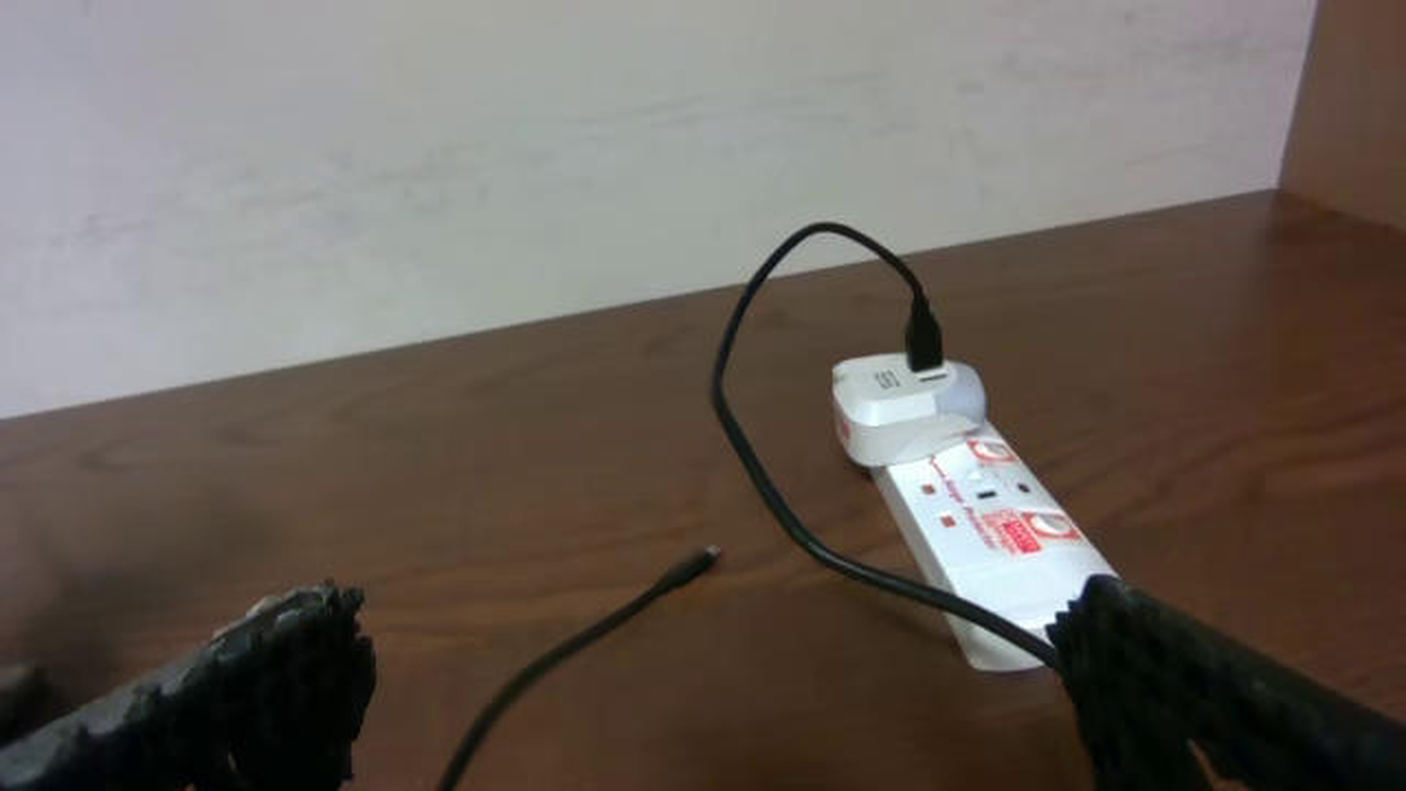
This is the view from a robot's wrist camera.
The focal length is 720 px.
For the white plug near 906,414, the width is 70 millimeters.
